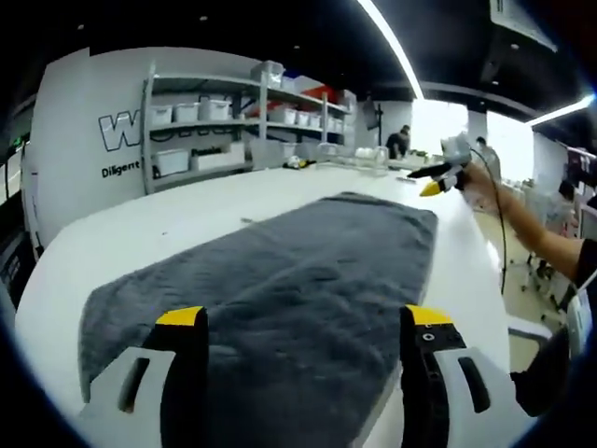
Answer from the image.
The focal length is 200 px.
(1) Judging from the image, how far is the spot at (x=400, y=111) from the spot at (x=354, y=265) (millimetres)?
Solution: 6367
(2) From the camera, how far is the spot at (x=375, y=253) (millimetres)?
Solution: 287
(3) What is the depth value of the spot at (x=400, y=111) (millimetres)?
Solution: 4773
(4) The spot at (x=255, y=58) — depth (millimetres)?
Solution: 2497
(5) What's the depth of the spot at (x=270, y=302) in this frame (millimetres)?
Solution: 192
